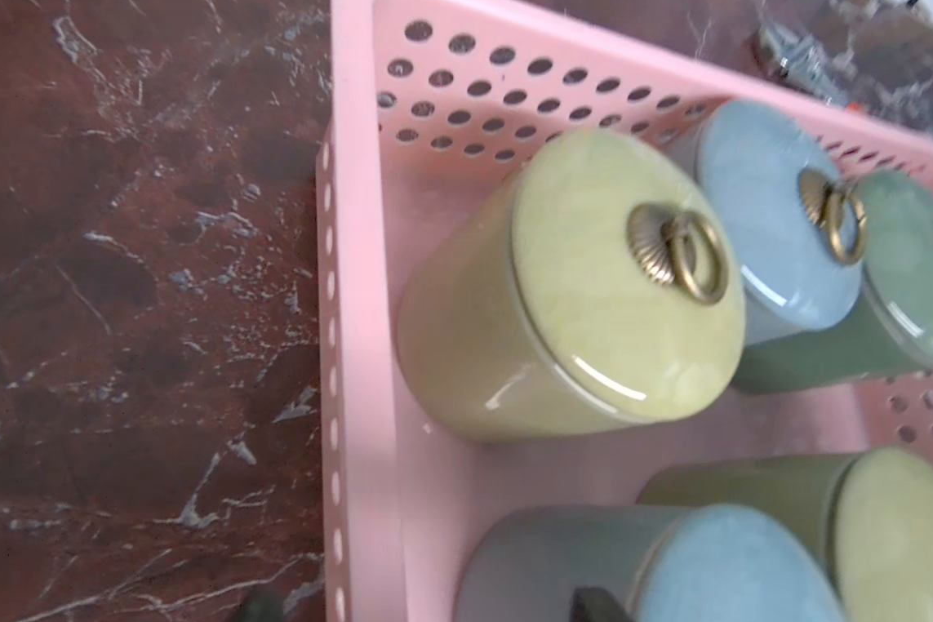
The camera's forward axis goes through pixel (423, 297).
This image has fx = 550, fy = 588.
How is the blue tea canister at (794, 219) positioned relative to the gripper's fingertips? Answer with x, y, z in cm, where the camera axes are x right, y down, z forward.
(11.8, -7.5, 8.0)
